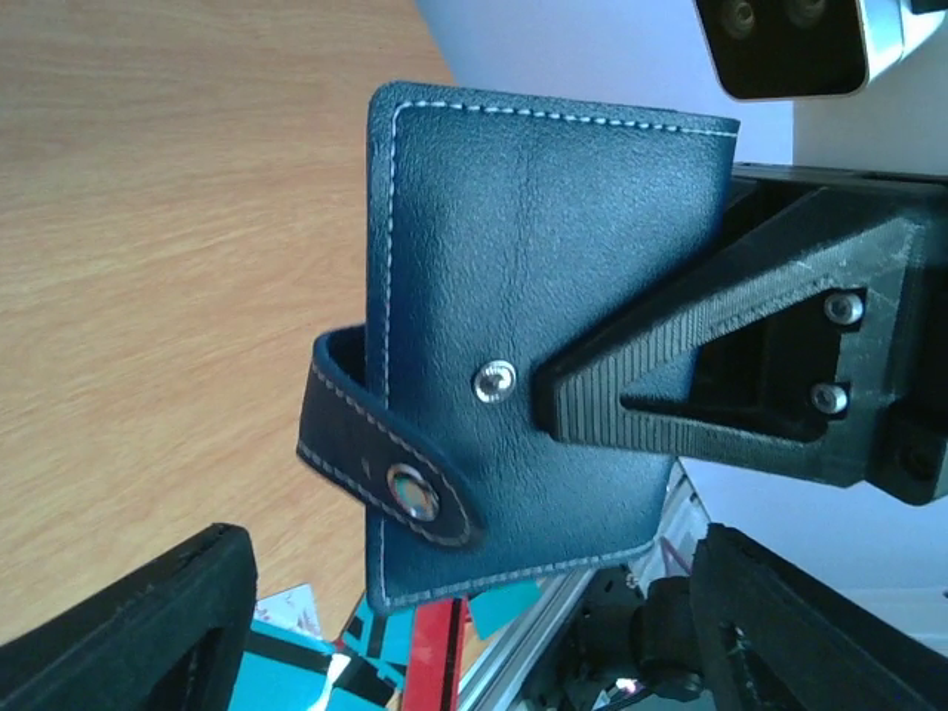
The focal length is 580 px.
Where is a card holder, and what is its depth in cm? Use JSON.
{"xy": [528, 214], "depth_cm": 10.5}
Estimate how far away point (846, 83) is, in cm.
12.3
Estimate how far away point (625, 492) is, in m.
0.135
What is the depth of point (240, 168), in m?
0.464
